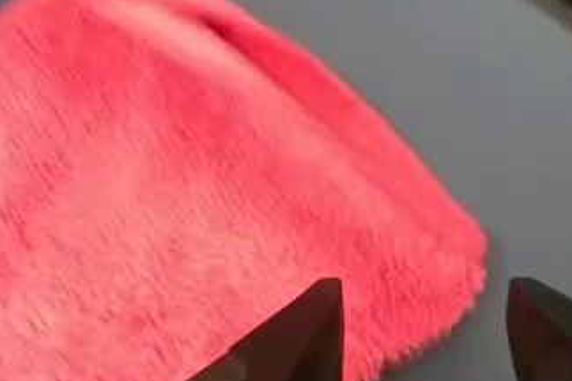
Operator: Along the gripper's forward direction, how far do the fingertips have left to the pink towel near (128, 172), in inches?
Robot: 2.5 inches.
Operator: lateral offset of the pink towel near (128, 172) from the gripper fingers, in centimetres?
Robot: I'd say 8.2 centimetres to the left.
